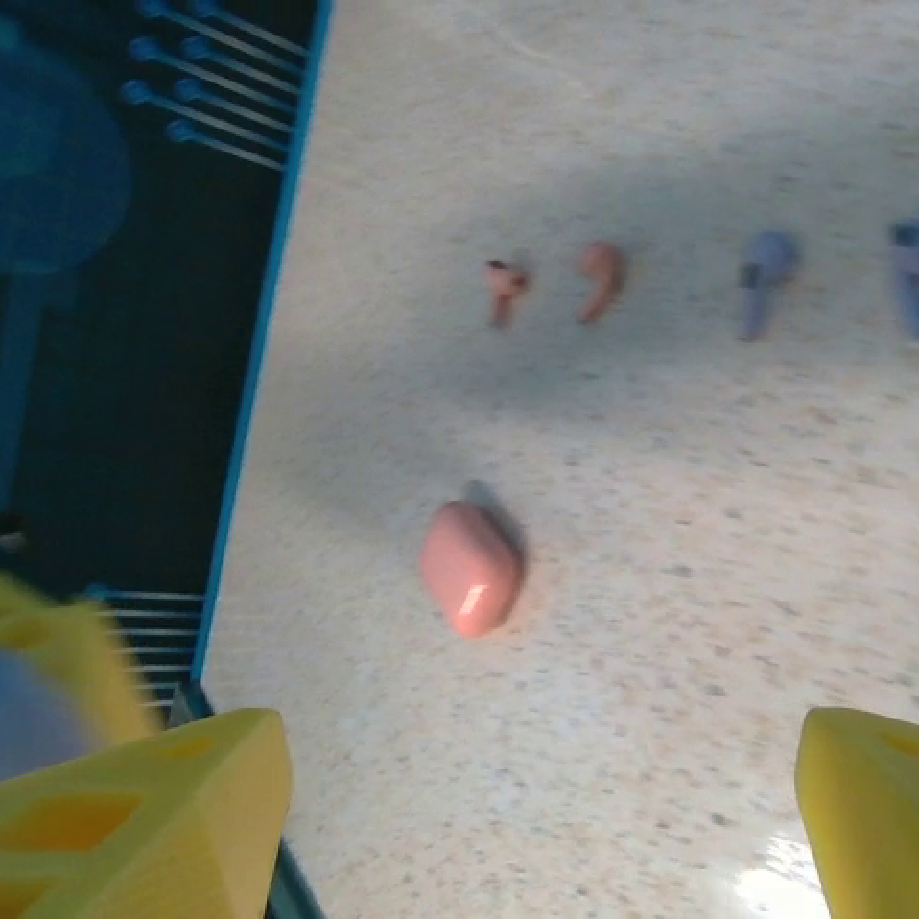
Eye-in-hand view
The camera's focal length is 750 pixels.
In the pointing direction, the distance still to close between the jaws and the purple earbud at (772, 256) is 16.0 cm.
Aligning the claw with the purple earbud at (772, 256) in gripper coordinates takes 7.0 cm right and 3.0 cm up.
